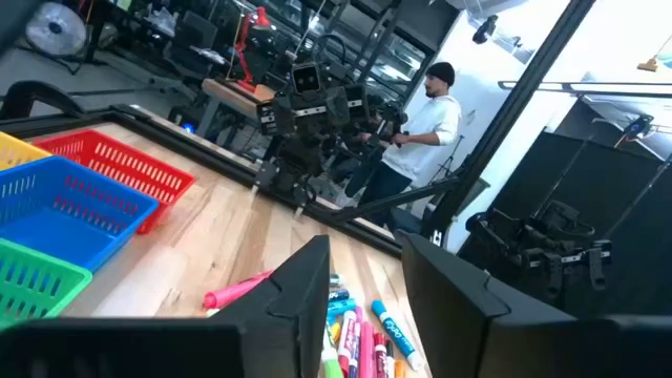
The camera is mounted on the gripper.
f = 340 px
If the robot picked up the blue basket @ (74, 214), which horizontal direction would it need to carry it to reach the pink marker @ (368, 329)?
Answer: right
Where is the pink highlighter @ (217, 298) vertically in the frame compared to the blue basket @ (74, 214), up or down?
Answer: down
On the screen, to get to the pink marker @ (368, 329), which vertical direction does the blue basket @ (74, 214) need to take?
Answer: down
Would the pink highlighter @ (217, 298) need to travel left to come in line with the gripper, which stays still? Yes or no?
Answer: no
